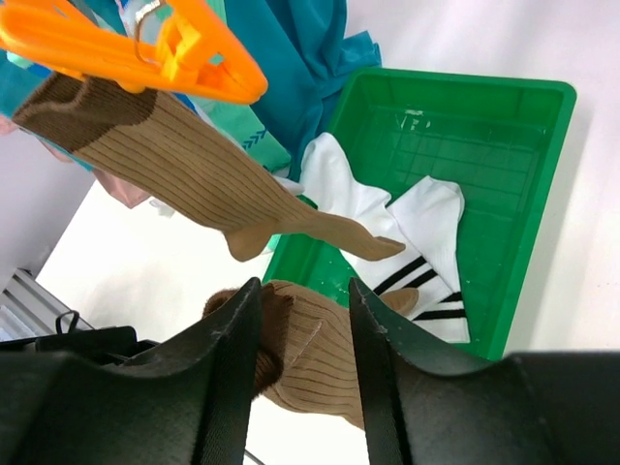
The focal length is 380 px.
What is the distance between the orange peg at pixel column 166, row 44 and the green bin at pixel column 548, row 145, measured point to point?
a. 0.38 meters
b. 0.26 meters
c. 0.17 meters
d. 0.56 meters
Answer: a
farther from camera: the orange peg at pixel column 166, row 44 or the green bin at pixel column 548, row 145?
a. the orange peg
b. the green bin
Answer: b
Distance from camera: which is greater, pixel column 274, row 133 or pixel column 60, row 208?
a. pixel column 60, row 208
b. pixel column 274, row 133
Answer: a
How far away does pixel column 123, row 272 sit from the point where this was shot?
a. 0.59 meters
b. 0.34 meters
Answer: a
